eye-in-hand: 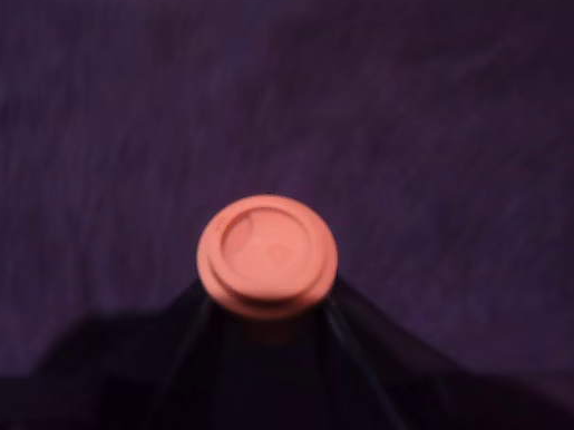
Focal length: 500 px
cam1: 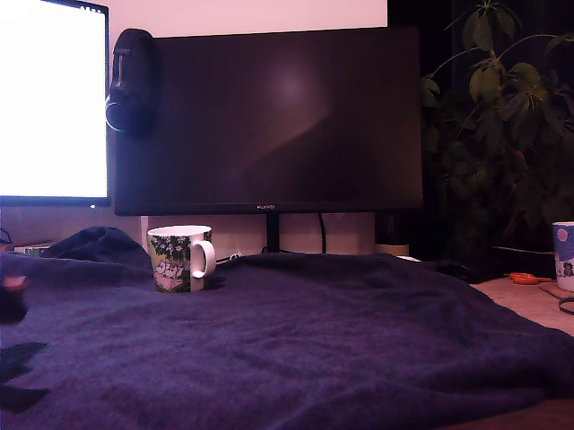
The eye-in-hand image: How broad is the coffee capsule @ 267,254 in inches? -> 1.1
